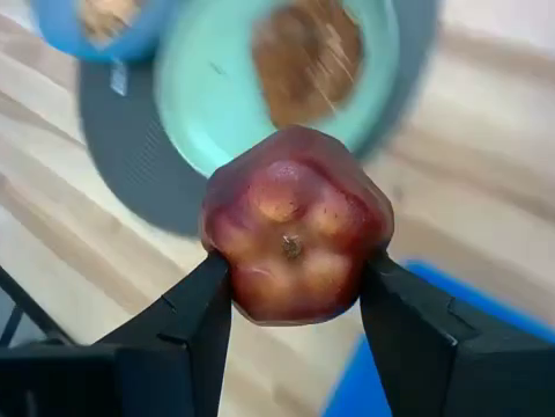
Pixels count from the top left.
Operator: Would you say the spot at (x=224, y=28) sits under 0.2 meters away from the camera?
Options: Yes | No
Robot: No
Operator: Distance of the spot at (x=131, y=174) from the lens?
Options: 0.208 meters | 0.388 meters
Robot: 0.388 meters
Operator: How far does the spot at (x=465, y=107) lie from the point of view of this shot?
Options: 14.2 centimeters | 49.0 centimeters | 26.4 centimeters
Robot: 26.4 centimeters
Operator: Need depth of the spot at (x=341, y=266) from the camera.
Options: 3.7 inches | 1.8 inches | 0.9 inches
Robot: 3.7 inches
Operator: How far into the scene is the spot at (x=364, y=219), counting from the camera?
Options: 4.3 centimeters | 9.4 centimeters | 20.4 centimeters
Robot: 9.4 centimeters
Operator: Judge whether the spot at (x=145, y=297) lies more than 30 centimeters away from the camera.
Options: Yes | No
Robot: Yes
